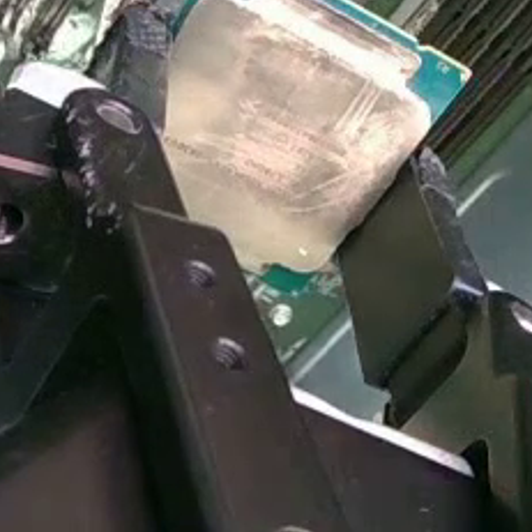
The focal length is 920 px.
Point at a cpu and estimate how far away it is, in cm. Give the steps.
Pixel: (289, 109)
Opposite edges: (168, 59), (388, 185)
Span in pixels = sqrt((388 - 168)^2 + (185 - 59)^2) = 254 px
True span: about 4.2 cm
Distance from the camera = focal length * true span / span in pixels = 920 * 4.2 / 254 = 15.2 cm
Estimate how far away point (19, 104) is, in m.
0.116
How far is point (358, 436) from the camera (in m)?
0.089
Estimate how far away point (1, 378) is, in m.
0.102
